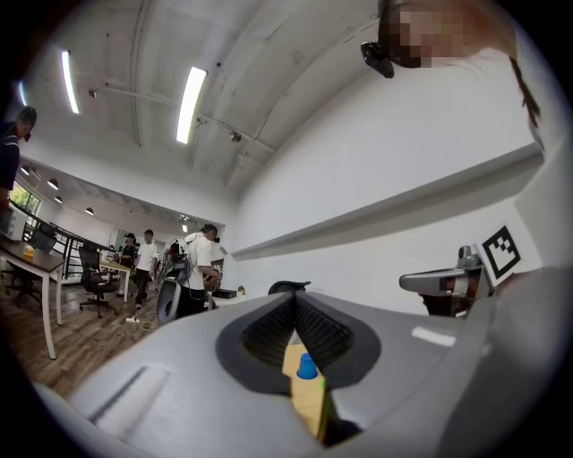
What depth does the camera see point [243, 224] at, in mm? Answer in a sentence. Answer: Point [243, 224] lies at roughly 2439 millimeters from the camera.
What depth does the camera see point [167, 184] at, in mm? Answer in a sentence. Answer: Point [167, 184] lies at roughly 2258 millimeters from the camera.
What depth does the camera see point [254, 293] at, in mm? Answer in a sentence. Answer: Point [254, 293] lies at roughly 1789 millimeters from the camera.
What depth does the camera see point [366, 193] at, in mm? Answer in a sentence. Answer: Point [366, 193] lies at roughly 739 millimeters from the camera.
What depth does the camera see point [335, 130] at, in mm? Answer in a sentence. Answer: Point [335, 130] lies at roughly 1101 millimeters from the camera.
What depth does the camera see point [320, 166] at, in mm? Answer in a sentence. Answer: Point [320, 166] lies at roughly 1149 millimeters from the camera.
